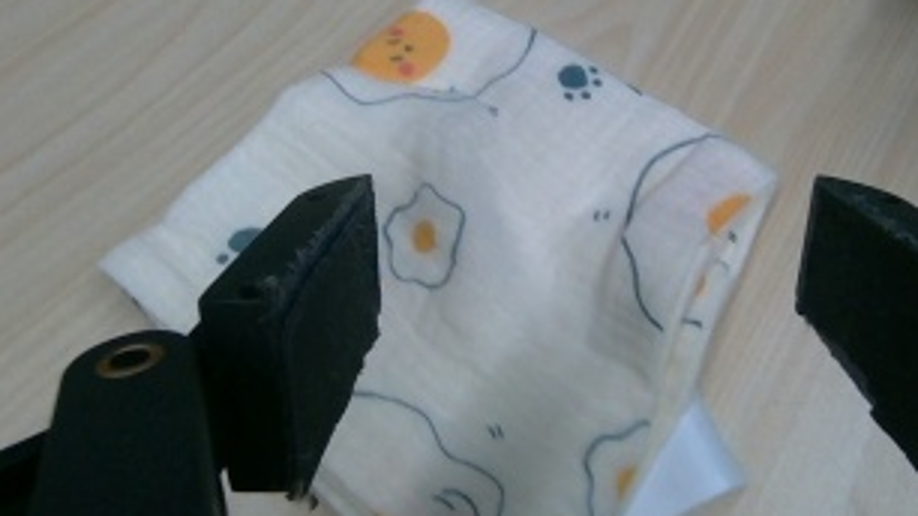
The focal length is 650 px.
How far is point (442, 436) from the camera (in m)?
0.16
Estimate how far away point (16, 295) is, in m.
0.19
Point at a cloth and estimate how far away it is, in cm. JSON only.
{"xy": [571, 205], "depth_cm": 19.8}
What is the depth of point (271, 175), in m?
0.19
